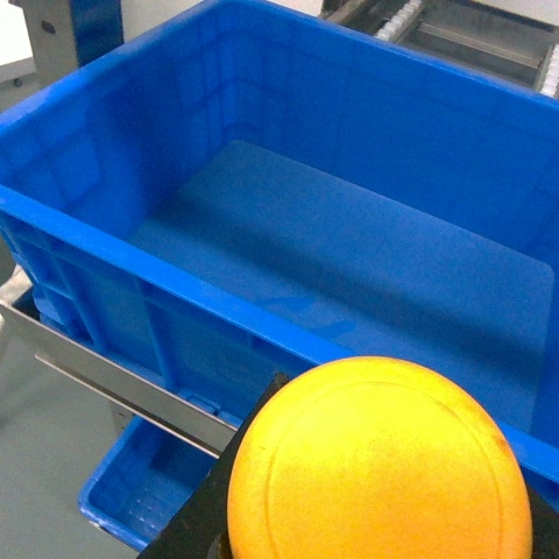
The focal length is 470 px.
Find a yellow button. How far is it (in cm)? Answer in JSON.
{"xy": [380, 460], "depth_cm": 6.1}
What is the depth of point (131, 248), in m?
0.23
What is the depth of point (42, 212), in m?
0.24
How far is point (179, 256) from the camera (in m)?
0.45
